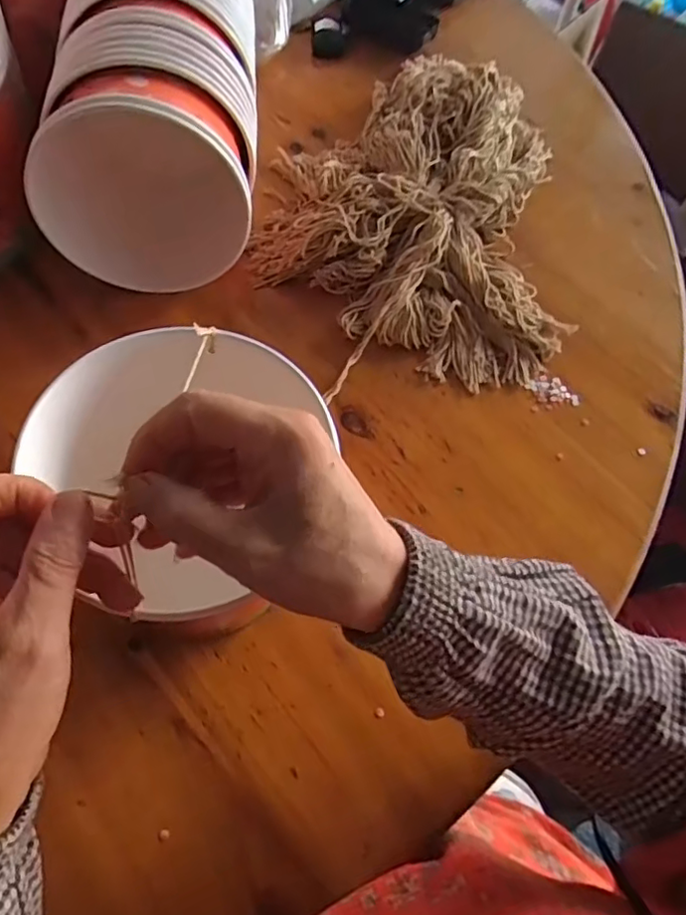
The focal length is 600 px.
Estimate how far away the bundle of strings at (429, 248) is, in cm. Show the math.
Edge pixels: (437, 54), (437, 382)
True size ≈ 29.7 cm
Size in the image = 382 − 54 = 328 px
Depth = focal length × true size ÷ size in the image = 600 × 29.7 ÷ 328 = 54.3 cm
